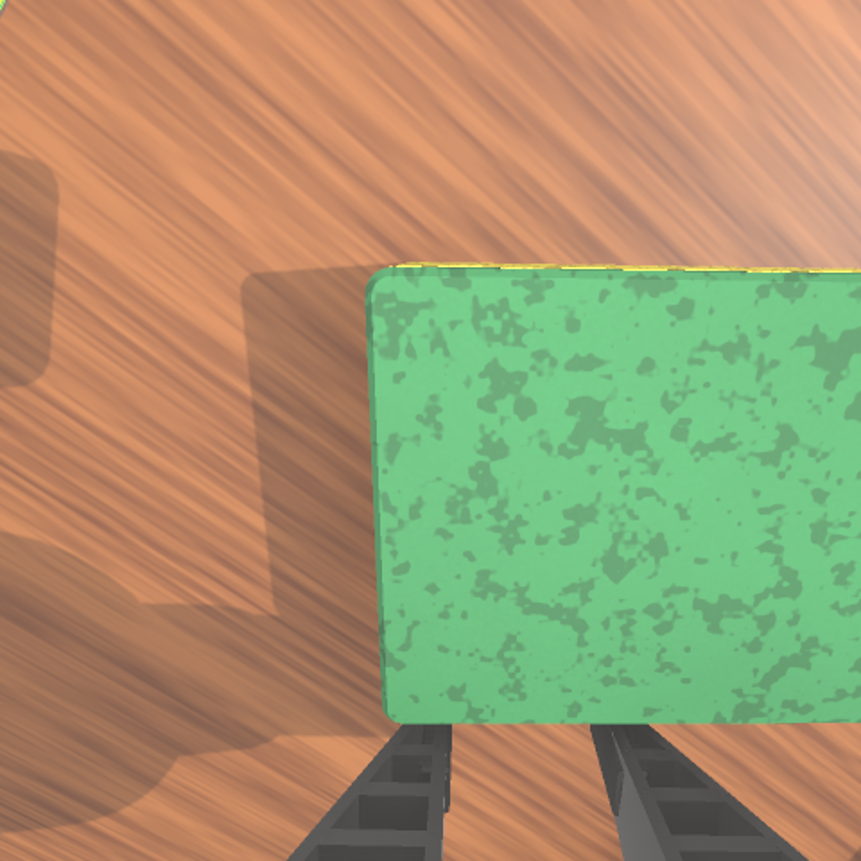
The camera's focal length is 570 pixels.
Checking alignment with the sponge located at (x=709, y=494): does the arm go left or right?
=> Right
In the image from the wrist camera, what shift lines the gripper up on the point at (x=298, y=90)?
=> Left: 1.5 inches, then up: 4.2 inches
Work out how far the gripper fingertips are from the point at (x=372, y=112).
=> ~4.3 inches
